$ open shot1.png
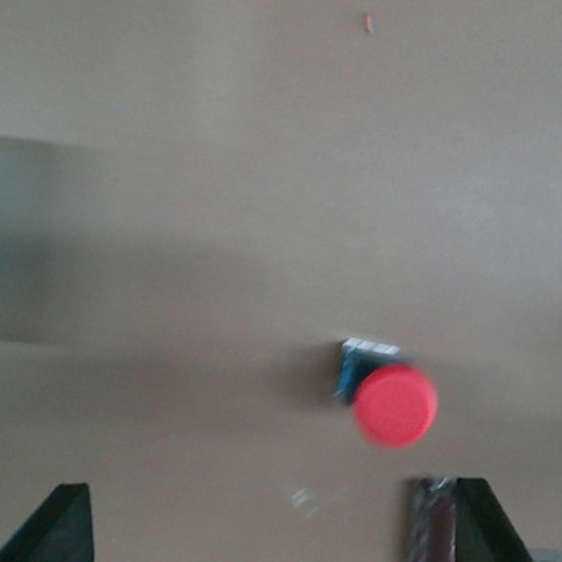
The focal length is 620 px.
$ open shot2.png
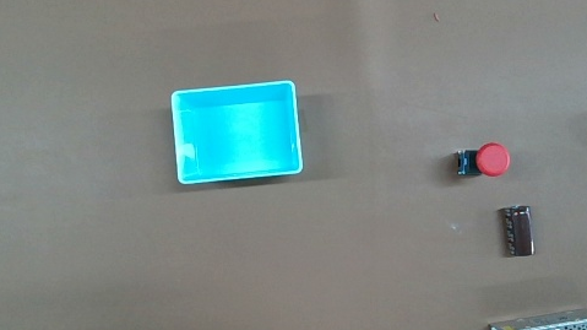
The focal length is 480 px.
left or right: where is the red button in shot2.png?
right
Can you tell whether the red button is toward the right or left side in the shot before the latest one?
right
